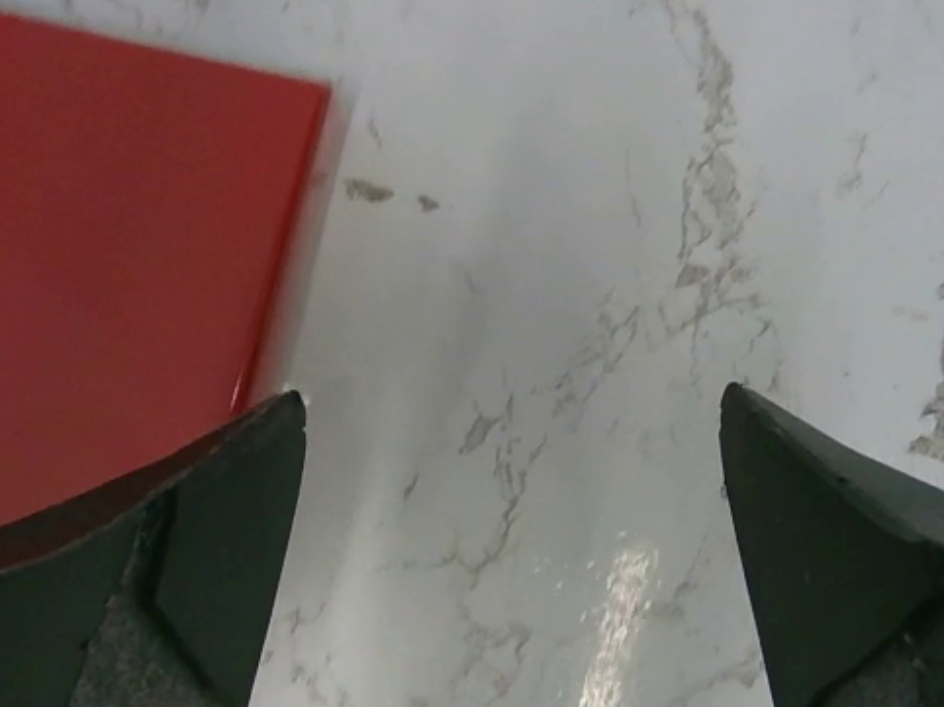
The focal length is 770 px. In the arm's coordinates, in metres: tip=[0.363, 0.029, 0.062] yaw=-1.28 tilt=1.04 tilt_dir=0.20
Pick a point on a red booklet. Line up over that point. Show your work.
Red booklet: at (59, 235)
Going straight down, the gripper lands at: (484, 417)
Error right in the picture ≈ -0.099 m
Error up in the picture ≈ 0.040 m
Picture right, in the arm's axes = (cos(yaw), sin(yaw)) = (cos(-1.28), sin(-1.28)) = (0.287, -0.958)
Picture up, in the arm's axes = (-sin(yaw), cos(yaw)) = (0.958, 0.287)
Move = error right × picture right + error up × picture up = -0.099 × (0.287, -0.958) + 0.040 × (0.958, 0.287) = (0.010, 0.106) m
Goal = tip + move = (0.363, 0.029) + (0.010, 0.106) = (0.373, 0.135) m
Length of the move = √(0.010² + 0.106²) = 0.106 m
Lined up before the move (within 0.02 m)? 0.106 ≥ 0.02, so no
